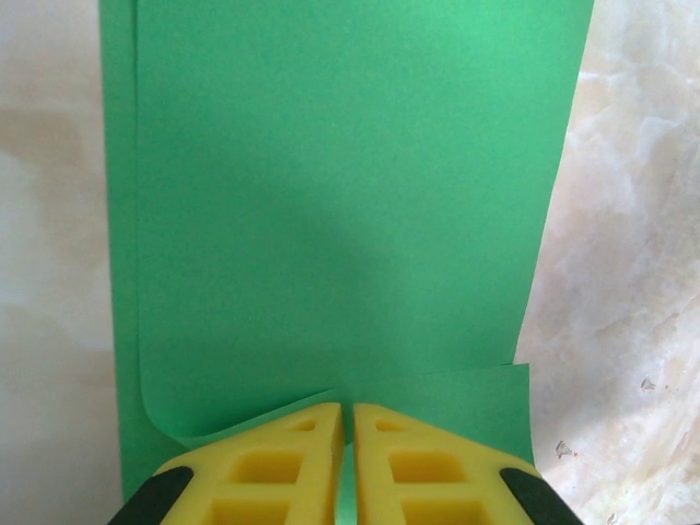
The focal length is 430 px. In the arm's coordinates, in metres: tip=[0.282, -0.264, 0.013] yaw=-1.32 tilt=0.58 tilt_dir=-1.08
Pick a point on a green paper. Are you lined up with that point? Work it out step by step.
Green paper: pixel (338, 197)
Where the gripper would land: (344, 421)
Offset right in the picture ~ -0.002 m
Offset up in the picture ~ 0.049 m
Picture right, in the arm's axes = (cos(yaw), sin(yaw)) = (cos(-1.32), sin(-1.32)) = (0.248, -0.969)
Picture up, in the arm's axes = (-sin(yaw), cos(yaw)) = (0.969, 0.248)
Move = offset right * picture right + offset up * picture up = -0.002 * (0.248, -0.969) + 0.049 * (0.969, 0.248) = (0.047, 0.014) m
New position = tip + move = (0.282, -0.264) + (0.047, 0.014) = (0.329, -0.250) m
Distance to move = sqrt(0.047**2 + 0.014**2) = 0.049 m
Lined up (within 0.02 m)? 0.049 >= 0.02, so no
